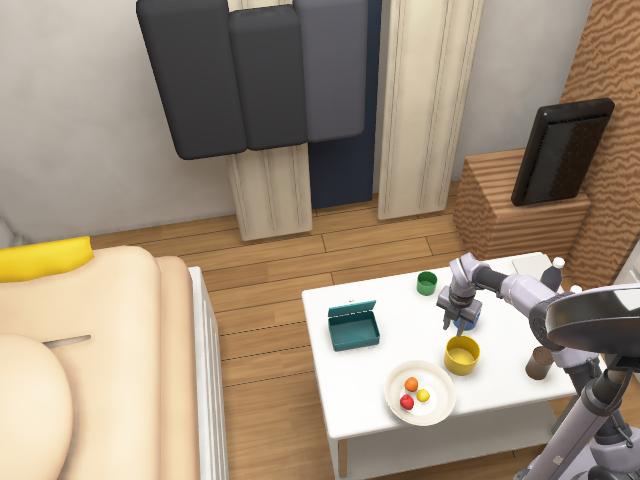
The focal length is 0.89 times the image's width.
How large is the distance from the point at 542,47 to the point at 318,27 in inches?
54.86

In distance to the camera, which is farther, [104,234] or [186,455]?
[104,234]

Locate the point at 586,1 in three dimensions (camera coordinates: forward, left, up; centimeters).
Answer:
(274.7, -127.6, 114.2)

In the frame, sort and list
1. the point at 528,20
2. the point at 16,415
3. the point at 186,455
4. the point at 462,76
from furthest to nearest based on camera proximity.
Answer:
the point at 528,20, the point at 462,76, the point at 186,455, the point at 16,415

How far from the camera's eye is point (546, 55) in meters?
2.94

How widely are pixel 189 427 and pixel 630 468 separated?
1269mm

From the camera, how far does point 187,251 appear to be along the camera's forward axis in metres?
3.21

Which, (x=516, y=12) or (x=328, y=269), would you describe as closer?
(x=516, y=12)

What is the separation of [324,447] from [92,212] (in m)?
1.80

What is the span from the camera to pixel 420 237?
321.7cm

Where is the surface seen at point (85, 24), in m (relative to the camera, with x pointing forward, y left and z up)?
(2.405, 0.983, 0.904)

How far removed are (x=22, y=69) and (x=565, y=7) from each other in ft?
8.25

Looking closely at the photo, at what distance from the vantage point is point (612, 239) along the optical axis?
8.485 ft

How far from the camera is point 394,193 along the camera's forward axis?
10.132 ft

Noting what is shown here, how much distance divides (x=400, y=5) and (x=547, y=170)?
0.94 meters

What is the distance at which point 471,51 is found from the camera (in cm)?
251.0

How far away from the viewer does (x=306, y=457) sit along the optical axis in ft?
7.96

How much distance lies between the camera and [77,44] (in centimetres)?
246.2

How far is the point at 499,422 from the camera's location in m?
2.25

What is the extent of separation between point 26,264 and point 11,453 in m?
0.70

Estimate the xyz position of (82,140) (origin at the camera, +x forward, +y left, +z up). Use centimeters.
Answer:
(282.2, 116.9, 49.0)

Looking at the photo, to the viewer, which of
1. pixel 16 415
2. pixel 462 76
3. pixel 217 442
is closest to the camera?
pixel 16 415

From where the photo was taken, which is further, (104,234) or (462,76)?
(104,234)
